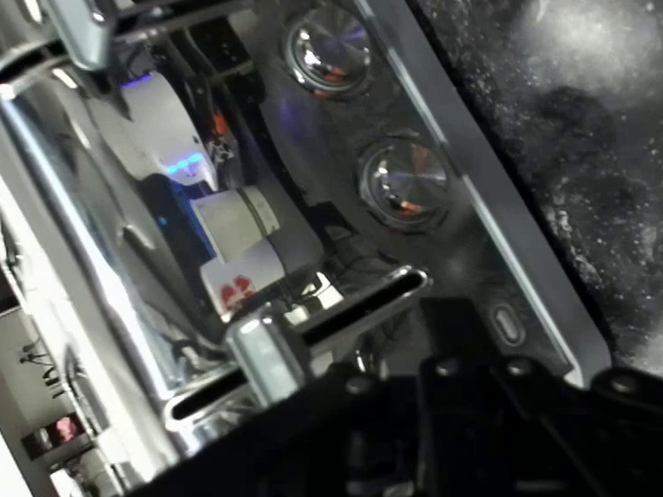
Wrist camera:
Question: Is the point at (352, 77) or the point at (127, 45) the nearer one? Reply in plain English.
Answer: That's the point at (127, 45).

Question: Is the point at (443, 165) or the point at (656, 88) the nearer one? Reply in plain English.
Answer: That's the point at (656, 88).

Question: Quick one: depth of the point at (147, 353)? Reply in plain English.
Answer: Its depth is about 21.8 centimetres.

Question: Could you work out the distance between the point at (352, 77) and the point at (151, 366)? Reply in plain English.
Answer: Just about 13.0 centimetres.

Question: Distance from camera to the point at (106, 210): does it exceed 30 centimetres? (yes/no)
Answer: no

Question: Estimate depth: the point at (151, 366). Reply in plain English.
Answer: 21.8 centimetres from the camera.

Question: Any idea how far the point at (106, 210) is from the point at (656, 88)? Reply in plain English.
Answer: approx 18.8 centimetres

